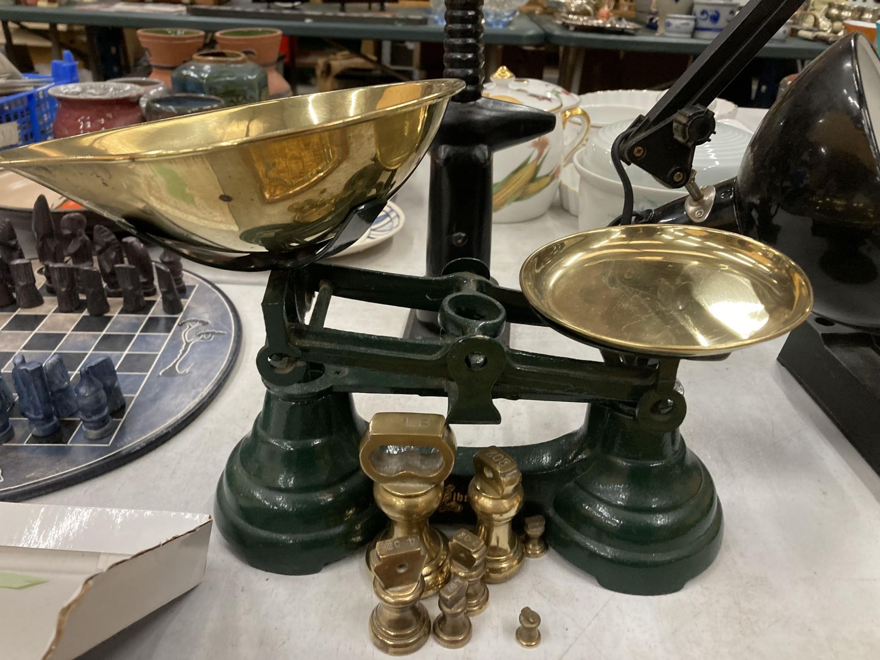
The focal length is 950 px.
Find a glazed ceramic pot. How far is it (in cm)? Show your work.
Position in the image: (538, 155)
Endpoints: (520, 222), (545, 83)
Size in the image = sqrt((545 - 520)^2 + (222 - 83)^2) = 141 px
Actual size ≈ 13.6 cm
Depth = focal length * actual size / size in the image = 950 * 13.6 / 141 = 91.6 cm
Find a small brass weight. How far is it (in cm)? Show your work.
Position in the image: (411, 481)
Endpoints: (398, 413), (430, 594)
Size in the image = sqrt((430 - 398)^2 + (594 - 413)^2) = 184 px
Actual size ≈ 10.3 cm
Depth = focal length * actual size / size in the image = 950 * 10.3 / 184 = 53.2 cm
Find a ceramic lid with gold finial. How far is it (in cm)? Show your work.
Position in the image: (528, 91)
Endpoints: (486, 83), (576, 103)
Size in the image = sqrt((576 - 486)^2 + (103 - 83)^2) = 92 px
Actual size ≈ 8.8 cm
Depth = focal length * actual size / size in the image = 950 * 8.8 / 92 = 90.9 cm
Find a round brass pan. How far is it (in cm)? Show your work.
Position in the image: (667, 290)
Endpoints: (519, 280), (812, 298)
Size in the image = sqrt((812 - 519)^2 + (298 - 280)^2) = 294 px
Actual size ≈ 17.4 cm
Depth = focal length * actual size / size in the image = 950 * 17.4 / 294 = 56.2 cm
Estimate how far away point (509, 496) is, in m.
0.545
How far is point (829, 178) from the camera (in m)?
0.575
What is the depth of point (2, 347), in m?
0.713
